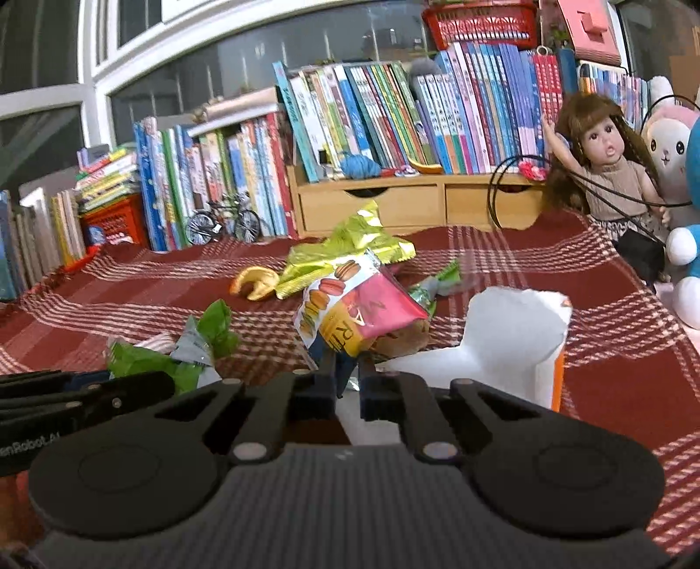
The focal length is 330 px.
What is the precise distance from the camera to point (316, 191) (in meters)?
0.533

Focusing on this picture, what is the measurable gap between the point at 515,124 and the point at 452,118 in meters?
0.115

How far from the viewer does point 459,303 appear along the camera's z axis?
0.288 m

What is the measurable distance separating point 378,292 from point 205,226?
0.553 meters

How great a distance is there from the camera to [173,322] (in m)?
0.315

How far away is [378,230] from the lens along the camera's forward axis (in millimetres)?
364

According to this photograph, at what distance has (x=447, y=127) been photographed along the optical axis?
454 millimetres

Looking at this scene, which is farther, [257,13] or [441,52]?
[257,13]

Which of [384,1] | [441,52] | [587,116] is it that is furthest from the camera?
[384,1]

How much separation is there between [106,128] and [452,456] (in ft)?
3.852

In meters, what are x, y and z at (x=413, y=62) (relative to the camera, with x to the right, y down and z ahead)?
(0.109, -0.362, 0.445)

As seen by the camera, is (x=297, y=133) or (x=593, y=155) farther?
(x=297, y=133)

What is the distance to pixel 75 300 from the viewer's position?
40.2 centimetres

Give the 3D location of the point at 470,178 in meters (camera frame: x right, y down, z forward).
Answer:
(0.190, -0.159, 0.466)

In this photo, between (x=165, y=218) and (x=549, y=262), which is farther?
(x=165, y=218)

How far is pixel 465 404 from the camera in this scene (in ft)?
0.253

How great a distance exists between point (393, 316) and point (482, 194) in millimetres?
419

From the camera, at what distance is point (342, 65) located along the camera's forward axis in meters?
0.491

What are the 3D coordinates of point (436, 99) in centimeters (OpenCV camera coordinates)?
(13.8, -28.2, 43.8)

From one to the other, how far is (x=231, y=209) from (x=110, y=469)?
2.018 feet

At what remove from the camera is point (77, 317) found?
1.147 feet

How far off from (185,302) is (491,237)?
410mm

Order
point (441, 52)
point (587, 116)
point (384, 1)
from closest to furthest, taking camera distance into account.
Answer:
point (587, 116) < point (441, 52) < point (384, 1)
